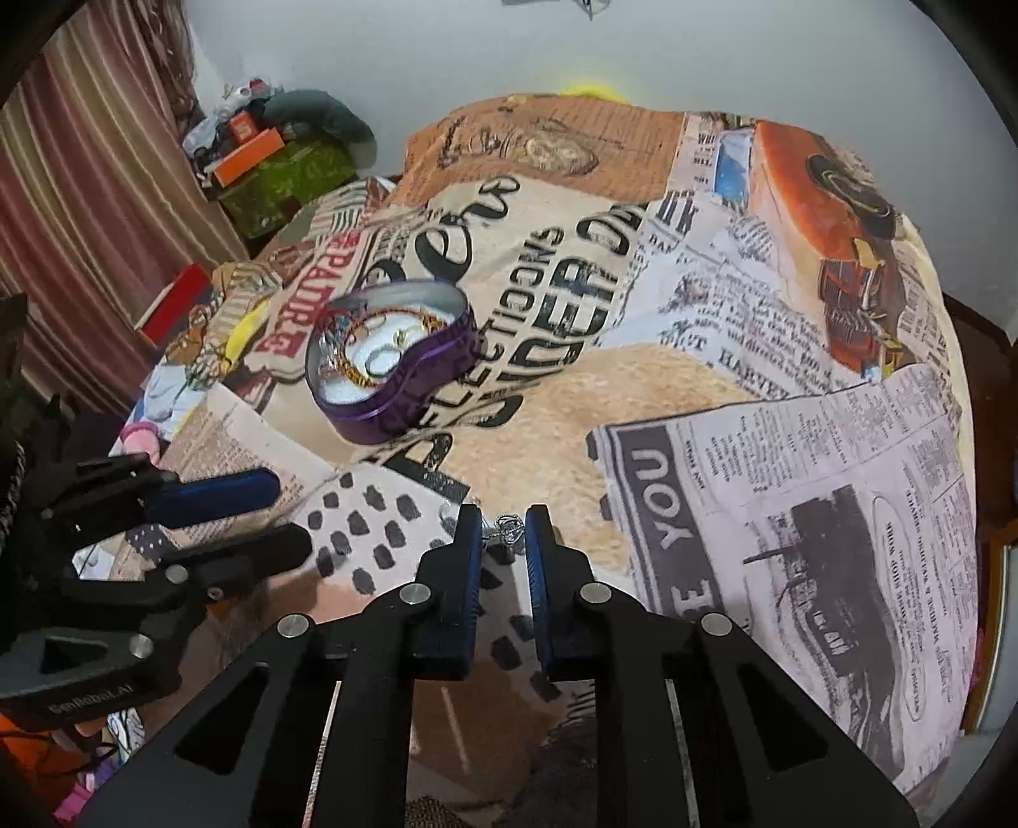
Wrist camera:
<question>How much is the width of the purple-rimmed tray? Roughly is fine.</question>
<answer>Roughly 4 inches</answer>
